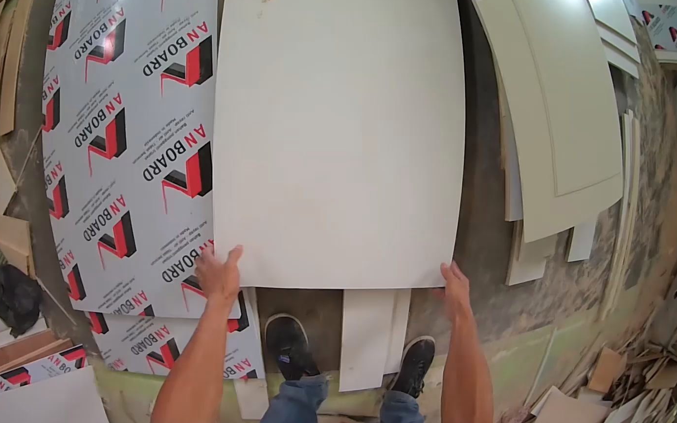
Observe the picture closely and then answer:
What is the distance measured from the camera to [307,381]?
2.046ft

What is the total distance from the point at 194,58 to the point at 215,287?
454mm

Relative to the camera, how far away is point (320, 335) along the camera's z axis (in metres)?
0.718

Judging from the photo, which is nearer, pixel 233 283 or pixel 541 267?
pixel 233 283

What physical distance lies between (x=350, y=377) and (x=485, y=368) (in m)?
0.435

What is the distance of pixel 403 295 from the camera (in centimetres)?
71.0

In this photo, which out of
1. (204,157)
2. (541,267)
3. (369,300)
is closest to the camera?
(204,157)

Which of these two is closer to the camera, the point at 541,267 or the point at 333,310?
the point at 333,310

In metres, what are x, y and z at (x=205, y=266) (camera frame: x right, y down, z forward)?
(-0.244, 0.100, 0.513)

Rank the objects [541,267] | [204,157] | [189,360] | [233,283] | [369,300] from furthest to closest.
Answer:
1. [541,267]
2. [369,300]
3. [204,157]
4. [233,283]
5. [189,360]

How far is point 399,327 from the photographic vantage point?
28.64 inches

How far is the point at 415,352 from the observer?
738mm

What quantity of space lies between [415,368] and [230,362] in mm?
494

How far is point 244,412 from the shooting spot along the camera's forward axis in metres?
0.705

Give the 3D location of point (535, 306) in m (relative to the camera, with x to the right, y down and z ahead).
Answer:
(0.675, 0.304, 0.827)

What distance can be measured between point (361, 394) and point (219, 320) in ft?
1.860

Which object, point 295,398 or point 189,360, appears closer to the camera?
point 189,360

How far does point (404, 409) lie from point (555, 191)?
64.7cm

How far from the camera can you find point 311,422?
54.5cm

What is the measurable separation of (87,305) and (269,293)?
506 millimetres

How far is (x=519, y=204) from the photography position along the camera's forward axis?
585mm

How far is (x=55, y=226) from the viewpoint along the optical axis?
51.3cm

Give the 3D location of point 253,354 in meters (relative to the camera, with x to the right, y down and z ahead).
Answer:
(-0.205, 0.354, 0.669)
